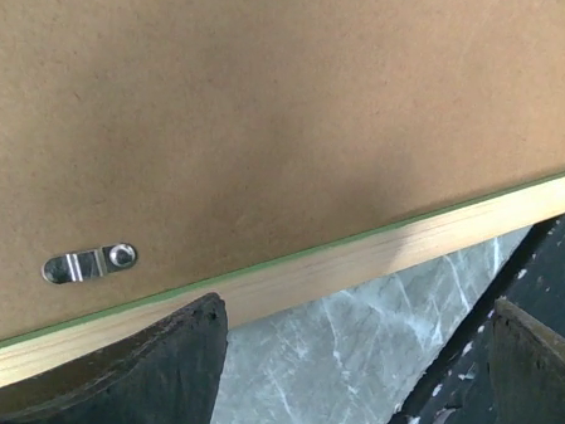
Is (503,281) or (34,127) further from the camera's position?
(503,281)

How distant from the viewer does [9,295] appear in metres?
0.15

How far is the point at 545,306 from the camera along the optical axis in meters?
0.23

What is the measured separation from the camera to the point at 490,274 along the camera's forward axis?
222mm

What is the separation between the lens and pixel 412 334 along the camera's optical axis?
0.21 m

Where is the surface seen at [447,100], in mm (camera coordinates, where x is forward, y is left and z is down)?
(191, -59, -41)

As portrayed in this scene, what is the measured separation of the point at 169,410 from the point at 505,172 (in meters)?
0.15

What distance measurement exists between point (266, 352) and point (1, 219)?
0.291ft

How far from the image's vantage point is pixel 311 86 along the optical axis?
0.568ft

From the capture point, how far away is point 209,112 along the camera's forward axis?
0.16 m

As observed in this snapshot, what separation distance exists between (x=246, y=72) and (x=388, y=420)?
0.14 meters

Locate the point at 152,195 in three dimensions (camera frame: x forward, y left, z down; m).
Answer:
(0.160, 0.035, -0.004)

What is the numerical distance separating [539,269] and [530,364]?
0.486ft

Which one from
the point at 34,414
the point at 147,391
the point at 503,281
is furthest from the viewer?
the point at 503,281

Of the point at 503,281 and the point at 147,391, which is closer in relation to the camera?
the point at 147,391

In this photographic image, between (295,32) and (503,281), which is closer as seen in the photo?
(295,32)

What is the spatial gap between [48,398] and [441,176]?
148 millimetres

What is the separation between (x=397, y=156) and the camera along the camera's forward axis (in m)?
0.19

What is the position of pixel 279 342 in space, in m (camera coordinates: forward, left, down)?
(0.192, 0.000, 0.046)

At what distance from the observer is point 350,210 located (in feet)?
0.60

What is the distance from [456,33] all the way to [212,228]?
11.0 cm

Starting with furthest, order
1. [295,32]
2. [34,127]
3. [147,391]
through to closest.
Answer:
[295,32]
[34,127]
[147,391]

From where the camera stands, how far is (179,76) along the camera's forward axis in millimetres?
160
